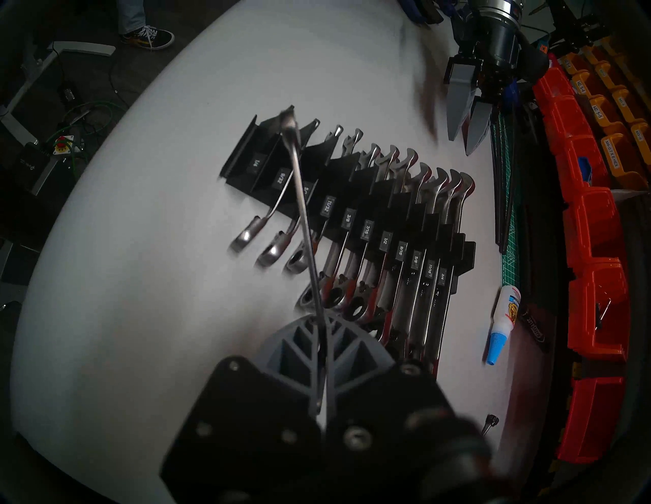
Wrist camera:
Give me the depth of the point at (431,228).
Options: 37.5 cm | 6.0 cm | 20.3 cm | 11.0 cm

20.3 cm

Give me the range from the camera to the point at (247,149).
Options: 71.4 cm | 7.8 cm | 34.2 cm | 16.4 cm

16.4 cm

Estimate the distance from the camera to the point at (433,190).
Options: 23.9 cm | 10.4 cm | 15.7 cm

23.9 cm

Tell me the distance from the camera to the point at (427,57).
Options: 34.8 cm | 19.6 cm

34.8 cm

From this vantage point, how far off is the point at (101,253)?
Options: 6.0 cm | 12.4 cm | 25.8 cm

12.4 cm

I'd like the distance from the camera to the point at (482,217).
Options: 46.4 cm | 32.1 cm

32.1 cm

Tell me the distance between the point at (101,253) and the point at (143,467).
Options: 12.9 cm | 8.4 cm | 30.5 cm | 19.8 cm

12.9 cm

